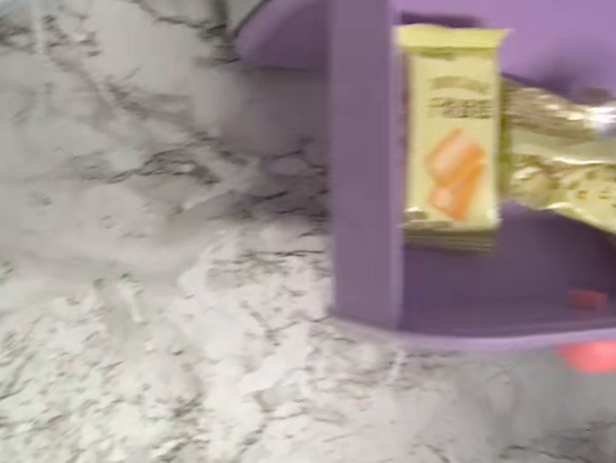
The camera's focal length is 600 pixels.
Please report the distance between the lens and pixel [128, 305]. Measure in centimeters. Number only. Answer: 25.7
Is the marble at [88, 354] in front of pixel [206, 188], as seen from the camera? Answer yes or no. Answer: Yes.
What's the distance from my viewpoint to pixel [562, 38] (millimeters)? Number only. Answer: 295
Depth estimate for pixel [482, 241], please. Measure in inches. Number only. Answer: 10.1
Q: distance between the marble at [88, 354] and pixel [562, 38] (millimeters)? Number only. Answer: 238
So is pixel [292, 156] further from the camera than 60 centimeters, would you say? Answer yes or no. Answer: No.
